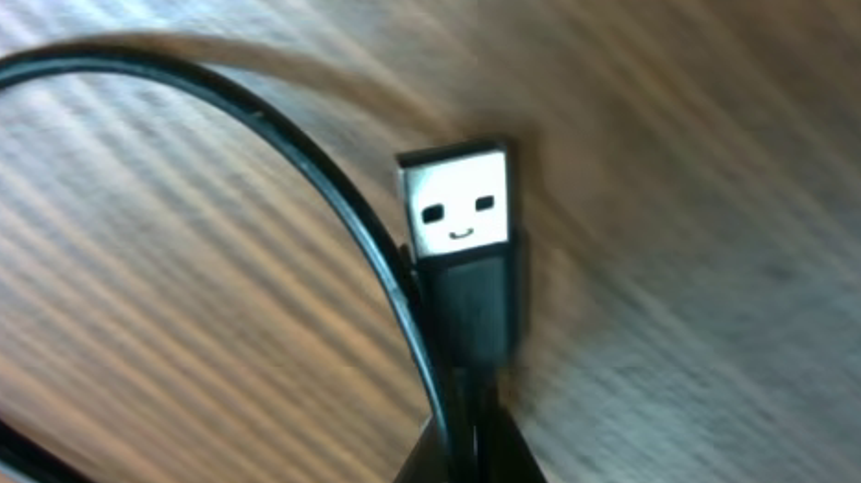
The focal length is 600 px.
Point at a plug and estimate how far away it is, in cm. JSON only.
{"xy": [454, 177], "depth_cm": 6.9}
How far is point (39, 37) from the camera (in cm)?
7.7
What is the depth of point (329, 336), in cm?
9.4
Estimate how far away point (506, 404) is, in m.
0.100
